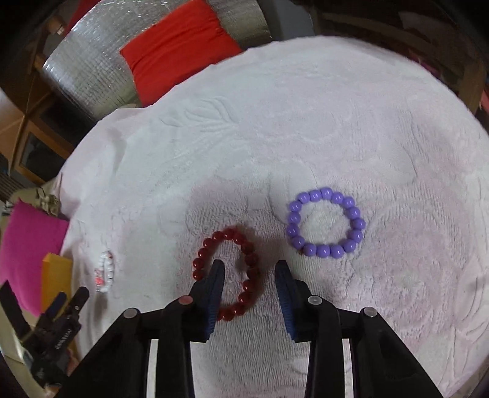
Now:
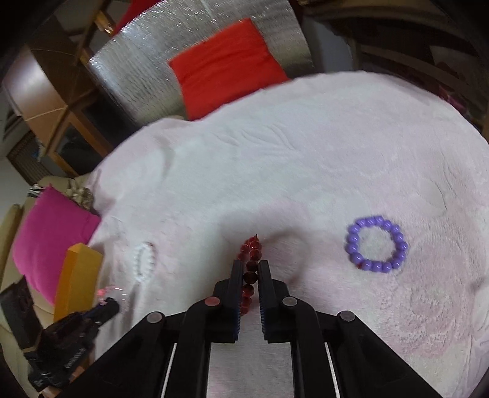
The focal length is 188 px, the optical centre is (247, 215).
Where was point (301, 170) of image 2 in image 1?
[236, 144]
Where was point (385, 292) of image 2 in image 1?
[338, 281]
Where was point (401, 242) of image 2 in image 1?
[357, 219]
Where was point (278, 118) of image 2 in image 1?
[221, 91]
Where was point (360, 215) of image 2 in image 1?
[303, 189]
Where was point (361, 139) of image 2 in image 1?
[309, 101]
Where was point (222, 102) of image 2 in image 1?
[174, 83]
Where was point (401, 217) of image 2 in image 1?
[357, 186]
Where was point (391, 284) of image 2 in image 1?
[345, 271]
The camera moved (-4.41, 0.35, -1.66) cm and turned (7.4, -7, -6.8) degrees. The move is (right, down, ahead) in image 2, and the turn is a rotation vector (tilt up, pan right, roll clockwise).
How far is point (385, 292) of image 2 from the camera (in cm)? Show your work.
Match in image 1: (338, 281)
Lens distortion: too large to triangulate
Depth ≈ 11.0 cm
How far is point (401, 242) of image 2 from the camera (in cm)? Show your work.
Match in image 1: (357, 219)
Lens distortion: too large to triangulate
Depth ≈ 12.0 cm
